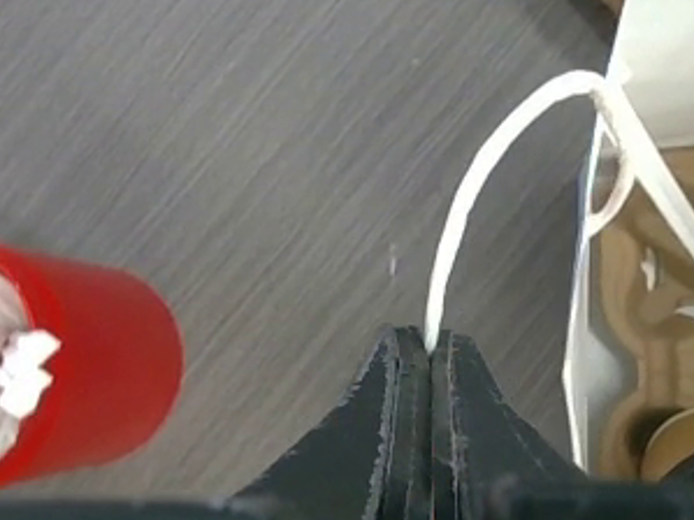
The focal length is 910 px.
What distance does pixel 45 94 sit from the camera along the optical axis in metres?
0.53

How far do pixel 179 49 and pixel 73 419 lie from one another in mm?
229

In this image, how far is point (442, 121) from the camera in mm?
488

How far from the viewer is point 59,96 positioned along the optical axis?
0.53 meters

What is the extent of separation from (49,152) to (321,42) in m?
0.16

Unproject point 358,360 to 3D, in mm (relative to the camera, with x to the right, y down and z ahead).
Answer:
(7, 53, 483)

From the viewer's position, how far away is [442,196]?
1.589 ft

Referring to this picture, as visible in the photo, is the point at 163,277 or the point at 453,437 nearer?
the point at 453,437

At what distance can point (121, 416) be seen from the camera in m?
0.43

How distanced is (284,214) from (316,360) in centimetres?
8.0

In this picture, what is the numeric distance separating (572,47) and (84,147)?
274 millimetres

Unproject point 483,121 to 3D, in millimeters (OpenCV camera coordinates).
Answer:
(74, -74, 484)

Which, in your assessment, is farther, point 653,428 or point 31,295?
point 653,428

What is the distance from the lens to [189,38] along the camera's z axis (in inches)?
20.43

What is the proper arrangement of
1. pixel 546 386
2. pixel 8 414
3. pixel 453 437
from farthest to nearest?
pixel 546 386 → pixel 8 414 → pixel 453 437

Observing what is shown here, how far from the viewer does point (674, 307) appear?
0.40 m

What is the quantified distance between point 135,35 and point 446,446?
0.47 m

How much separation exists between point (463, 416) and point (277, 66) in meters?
0.43

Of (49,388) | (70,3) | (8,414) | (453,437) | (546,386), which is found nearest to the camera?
(453,437)

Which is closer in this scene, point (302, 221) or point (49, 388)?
point (49, 388)

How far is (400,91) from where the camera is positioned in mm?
494

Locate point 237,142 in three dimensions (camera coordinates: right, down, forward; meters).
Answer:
(-0.058, -0.064, 0.507)

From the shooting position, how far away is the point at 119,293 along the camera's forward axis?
0.45m
